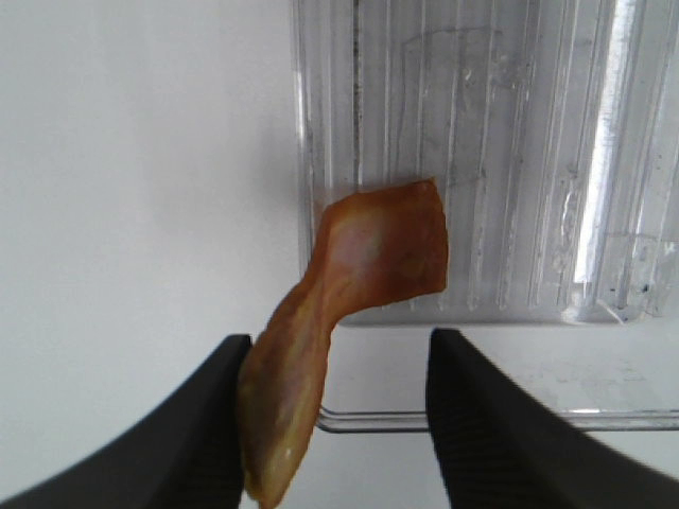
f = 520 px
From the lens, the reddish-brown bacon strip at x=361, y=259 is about 18.5 cm away.
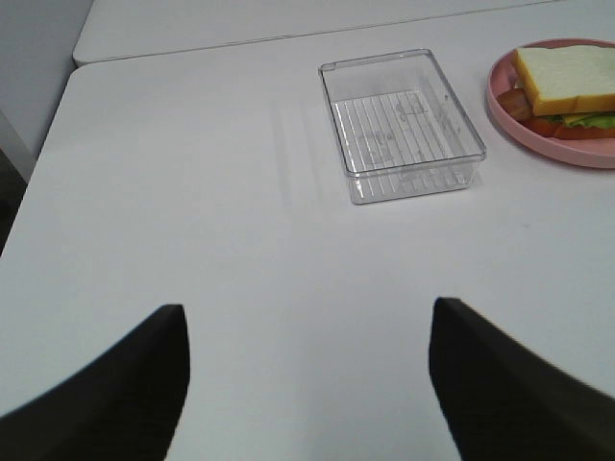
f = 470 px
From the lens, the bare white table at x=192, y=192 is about 50.3 cm away.
